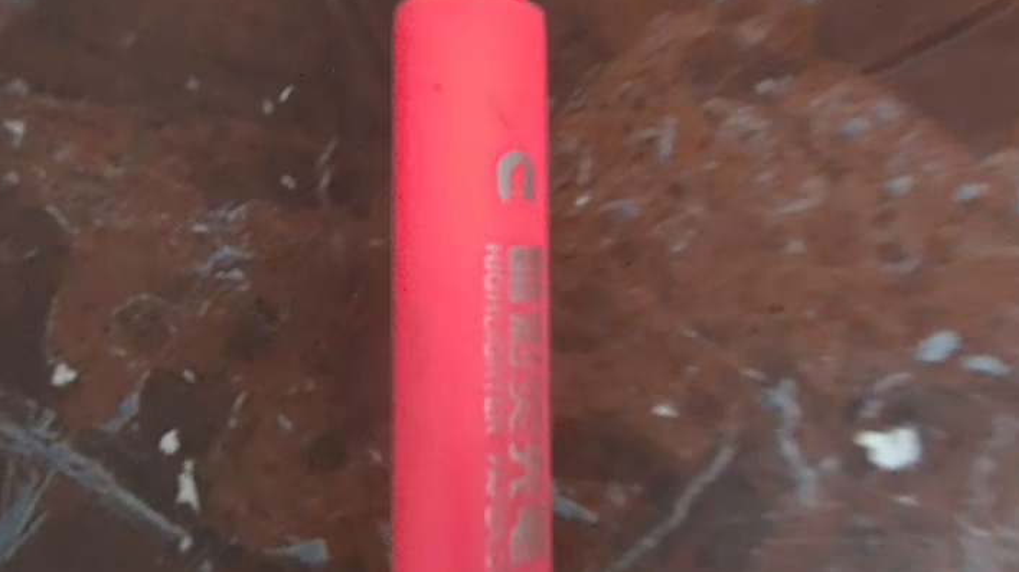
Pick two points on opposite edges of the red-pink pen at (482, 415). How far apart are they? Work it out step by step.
True size ~ 1.4 cm
Endpoints: (395, 415), (548, 415)
Size in the image = 548 - 395 = 153 px
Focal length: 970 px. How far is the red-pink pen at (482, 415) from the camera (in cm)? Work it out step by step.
Distance from the camera = focal length * true size / size in the image = 970 * 1.4 / 153 = 8.9 cm
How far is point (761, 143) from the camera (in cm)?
12.0
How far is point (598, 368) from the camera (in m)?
0.119
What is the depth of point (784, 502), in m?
0.117
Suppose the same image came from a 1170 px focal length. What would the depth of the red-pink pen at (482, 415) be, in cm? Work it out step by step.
Distance from the camera = focal length * true size / size in the image = 1170 * 1.4 / 153 = 10.7 cm
